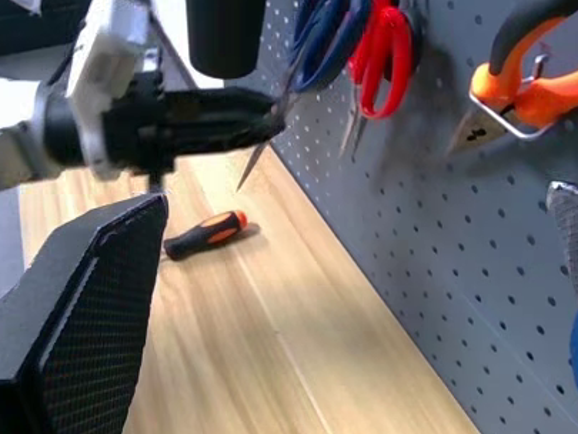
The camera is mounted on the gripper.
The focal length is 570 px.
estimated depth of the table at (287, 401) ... 17.0 inches
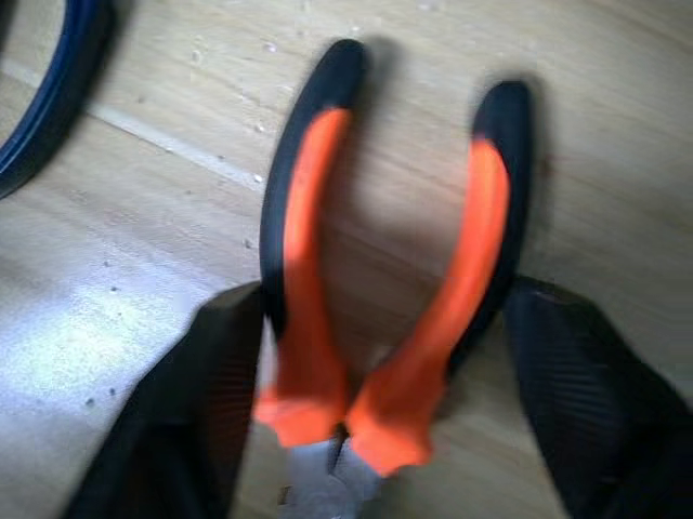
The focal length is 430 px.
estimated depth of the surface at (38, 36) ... 4.4 inches
